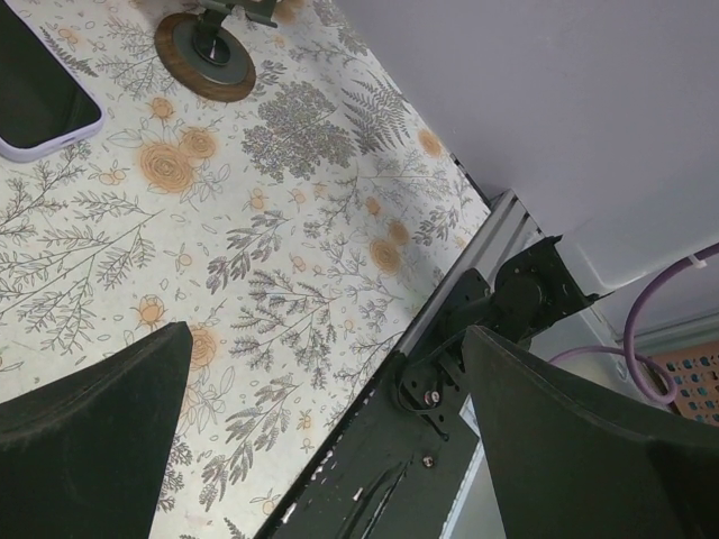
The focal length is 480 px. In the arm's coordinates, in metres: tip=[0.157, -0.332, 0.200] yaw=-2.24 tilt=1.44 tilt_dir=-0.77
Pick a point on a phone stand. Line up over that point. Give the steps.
Phone stand: pixel (206, 58)
Spot straight below the gripper: (137, 438)
Offset right in the picture ≈ -0.010 m (as if seen from straight overhead; perspective puts the point's pixel right of the landing spot)
Offset up in the picture ≈ 0.321 m
Picture right, in the arm's axes = (cos(yaw), sin(yaw)) = (cos(-2.24), sin(-2.24)) = (-0.620, -0.784)
Picture up, in the arm's axes = (-sin(yaw), cos(yaw)) = (0.784, -0.620)
Move = offset right × picture right + offset up × picture up = -0.010 × (-0.620, -0.784) + 0.321 × (0.784, -0.620) = (0.258, -0.191) m
Target = tip + move = (0.157, -0.332) + (0.258, -0.191) = (0.415, -0.523) m
Length of the move = √(0.258² + (-0.191)²) = 0.321 m
Lined up before the move (within 0.02 m)? 0.321 ≥ 0.02, so no
